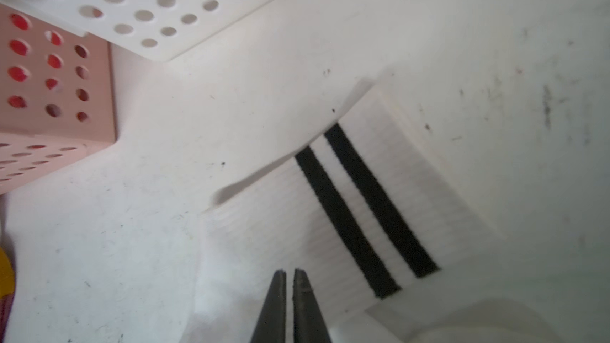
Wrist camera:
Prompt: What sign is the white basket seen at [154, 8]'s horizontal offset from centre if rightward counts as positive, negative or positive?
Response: Negative.

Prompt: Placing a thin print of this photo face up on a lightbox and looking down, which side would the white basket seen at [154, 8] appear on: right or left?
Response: Left.

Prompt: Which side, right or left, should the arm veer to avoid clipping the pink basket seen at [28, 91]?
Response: Right.

